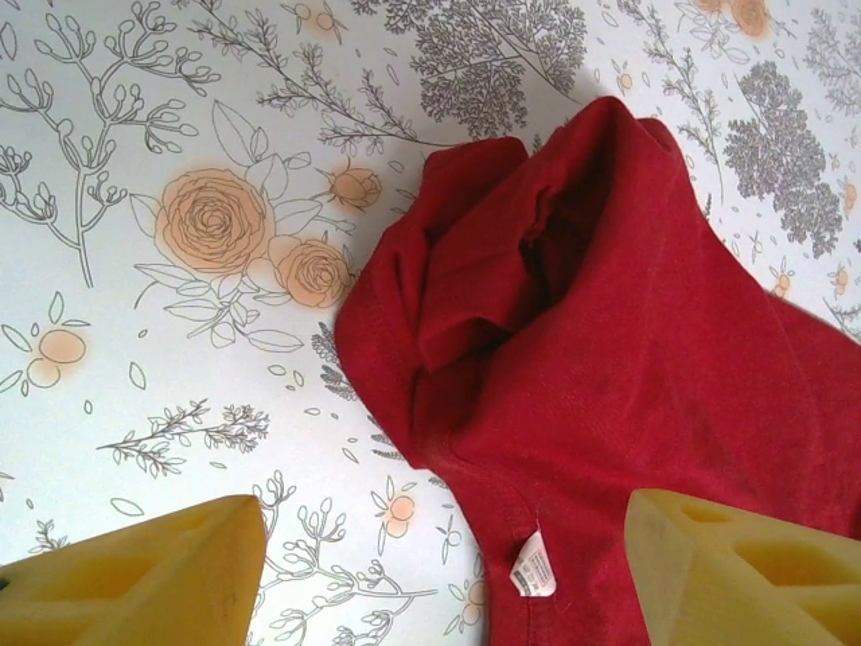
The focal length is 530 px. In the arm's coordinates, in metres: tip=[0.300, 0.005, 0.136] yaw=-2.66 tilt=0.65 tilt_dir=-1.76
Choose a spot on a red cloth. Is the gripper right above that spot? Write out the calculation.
Red cloth: pixel (554, 337)
Where the gripper would land: (307, 425)
Error right in the image ≈ 0.066 m
Error up in the image ≈ 0.033 m
Image right, in the arm's axes = (cos(yaw), sin(yaw)) = (cos(-2.66), sin(-2.66)) = (-0.886, -0.463)
Image up, in the arm's axes = (-sin(yaw), cos(yaw)) = (0.463, -0.886)
Move = error right · image right + error up · image up = 0.066 · (-0.886, -0.463) + 0.033 · (0.463, -0.886) = (-0.043, -0.060) m
New position = tip + move = (0.300, 0.005) + (-0.043, -0.060) = (0.257, -0.055) m
Length of the move = √((-0.043)² + (-0.060)²) = 0.074 m
Lined up (within 0.02 m)? 0.074 ≥ 0.02, so no
